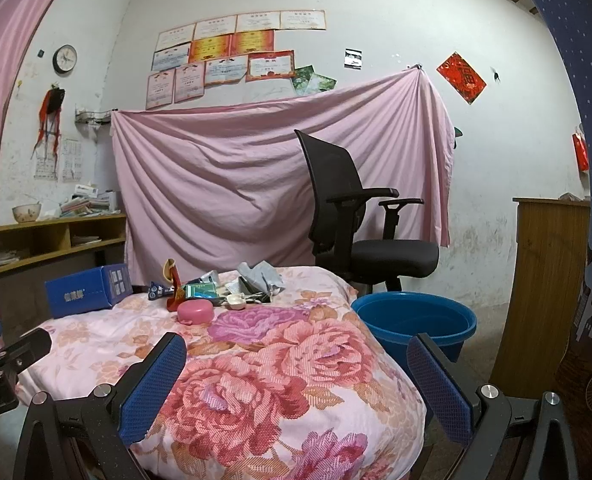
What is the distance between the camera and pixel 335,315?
35.8 cm
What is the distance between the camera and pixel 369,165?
132.6 cm
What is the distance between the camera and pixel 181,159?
127.5 cm
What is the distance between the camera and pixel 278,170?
130.1 cm
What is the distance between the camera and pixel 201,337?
29.9 cm
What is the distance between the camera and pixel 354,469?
13.4 cm
